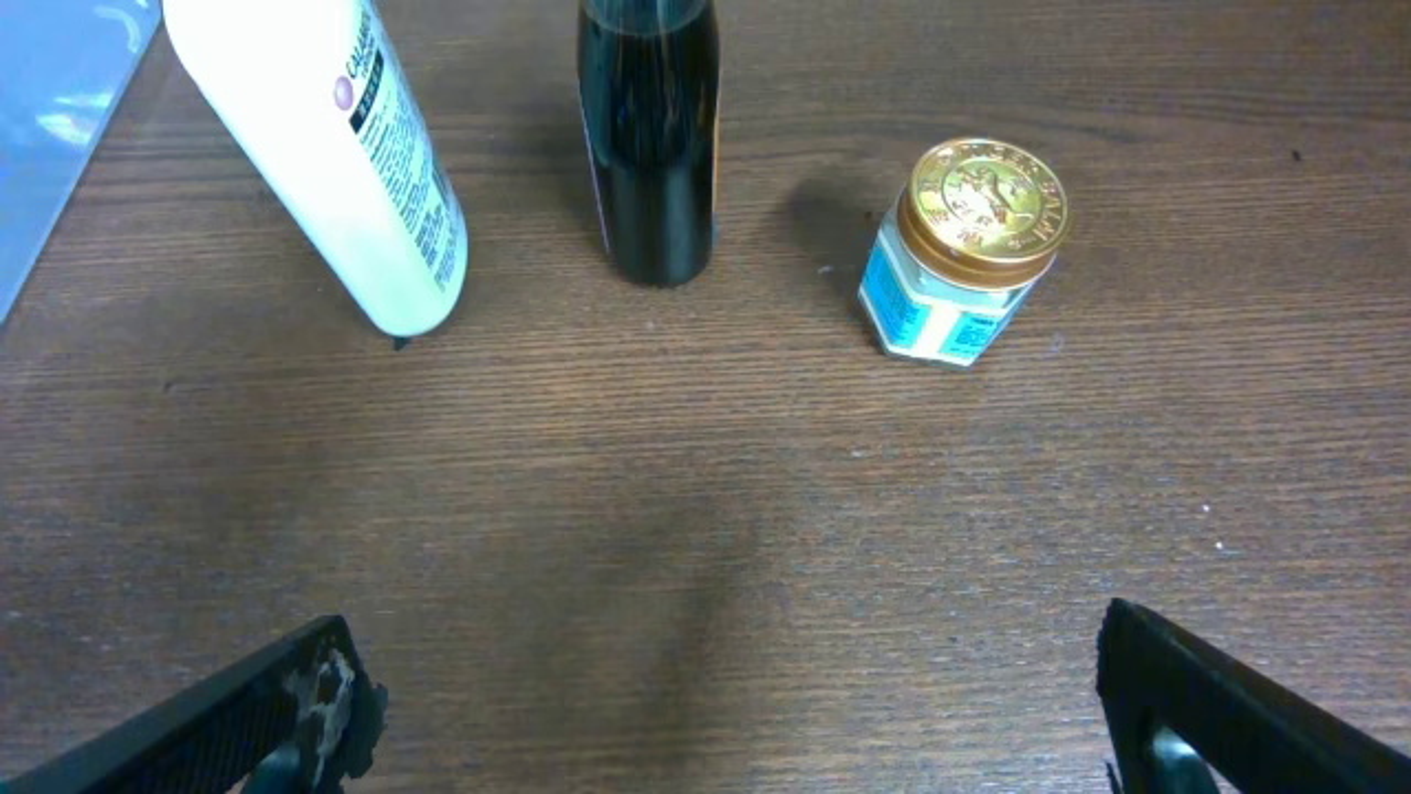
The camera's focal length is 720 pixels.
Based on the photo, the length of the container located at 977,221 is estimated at 6cm.
